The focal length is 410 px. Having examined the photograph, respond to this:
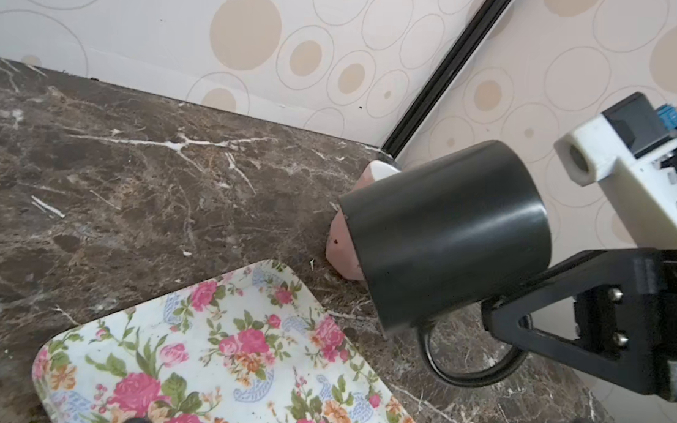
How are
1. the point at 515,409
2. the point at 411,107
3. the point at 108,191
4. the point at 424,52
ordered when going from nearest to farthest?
1. the point at 108,191
2. the point at 515,409
3. the point at 424,52
4. the point at 411,107

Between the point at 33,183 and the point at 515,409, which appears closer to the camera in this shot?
the point at 33,183

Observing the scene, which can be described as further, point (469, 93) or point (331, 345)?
point (469, 93)

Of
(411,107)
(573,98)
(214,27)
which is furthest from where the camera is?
(411,107)

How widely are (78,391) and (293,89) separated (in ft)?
1.741

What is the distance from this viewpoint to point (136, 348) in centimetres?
27.7

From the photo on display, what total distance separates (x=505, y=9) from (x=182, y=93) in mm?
607

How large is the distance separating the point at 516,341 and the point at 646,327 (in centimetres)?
6.2

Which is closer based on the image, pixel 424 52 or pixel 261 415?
pixel 261 415

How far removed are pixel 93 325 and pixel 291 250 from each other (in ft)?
0.702

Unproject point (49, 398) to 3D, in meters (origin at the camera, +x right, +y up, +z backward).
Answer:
(-0.149, -0.091, -0.222)

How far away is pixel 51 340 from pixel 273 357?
14.9 centimetres

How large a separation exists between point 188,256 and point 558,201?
62.8cm

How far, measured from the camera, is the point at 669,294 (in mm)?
195

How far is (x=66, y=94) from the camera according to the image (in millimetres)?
422

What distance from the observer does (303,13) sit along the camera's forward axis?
59.8 centimetres

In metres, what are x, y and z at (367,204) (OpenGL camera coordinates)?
(0.016, 0.003, -0.215)

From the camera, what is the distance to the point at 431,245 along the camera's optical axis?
20.2 cm

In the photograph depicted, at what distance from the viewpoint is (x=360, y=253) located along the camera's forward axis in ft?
0.672

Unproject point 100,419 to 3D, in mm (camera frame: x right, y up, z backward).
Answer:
(-132, -108, -237)

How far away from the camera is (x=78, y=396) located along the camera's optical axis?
0.239 meters

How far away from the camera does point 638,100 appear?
0.220 metres

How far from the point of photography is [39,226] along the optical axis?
0.995 ft
